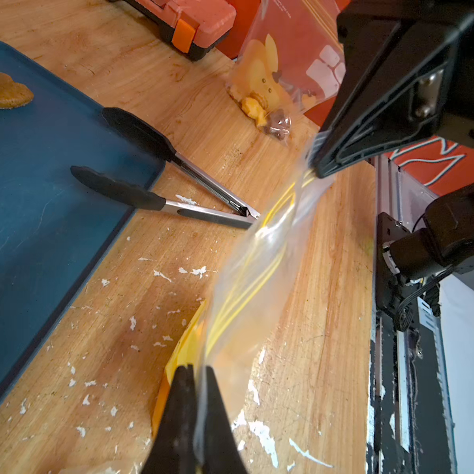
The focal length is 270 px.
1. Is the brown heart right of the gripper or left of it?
left
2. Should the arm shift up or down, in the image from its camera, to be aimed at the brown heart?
up
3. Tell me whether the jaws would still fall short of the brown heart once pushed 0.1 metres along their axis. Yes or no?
yes
